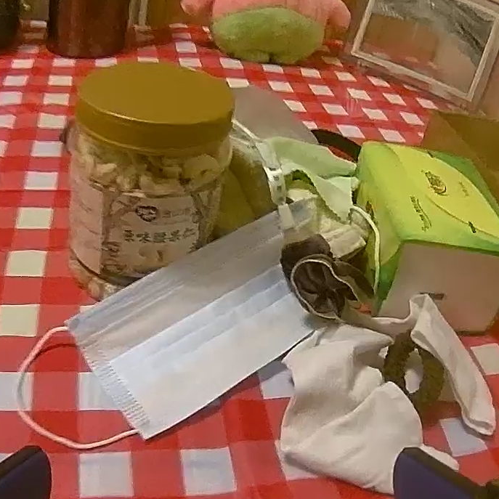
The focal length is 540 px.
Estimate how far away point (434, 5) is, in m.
0.634
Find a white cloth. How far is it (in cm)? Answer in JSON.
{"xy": [348, 423], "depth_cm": 29.0}
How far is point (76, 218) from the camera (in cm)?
33.1
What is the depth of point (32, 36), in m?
0.671
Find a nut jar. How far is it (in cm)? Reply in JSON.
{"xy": [150, 131], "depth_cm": 27.0}
